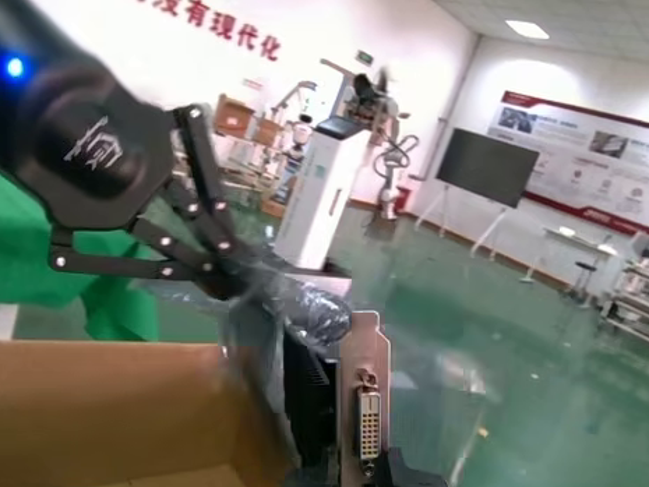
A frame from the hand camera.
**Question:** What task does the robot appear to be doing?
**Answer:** Handling a computer expansion card at a cardboard box

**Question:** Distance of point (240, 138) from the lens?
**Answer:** 6.0 metres

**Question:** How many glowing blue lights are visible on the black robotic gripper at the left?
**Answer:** There is one glowing blue light.

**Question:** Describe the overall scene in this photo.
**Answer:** A black robotic gripper with a blue light reaches in from the left, near clear plastic wrapping, a cardboard box and a computer card with a metal bracket. Behind it is a large room with a glossy green floor, white walls and red Chinese lettering. Various equipment, a dark screen on a stand and a wall poster are in the background.

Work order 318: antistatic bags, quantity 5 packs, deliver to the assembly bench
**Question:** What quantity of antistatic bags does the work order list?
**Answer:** The work order lists 5 packs of antistatic bags.

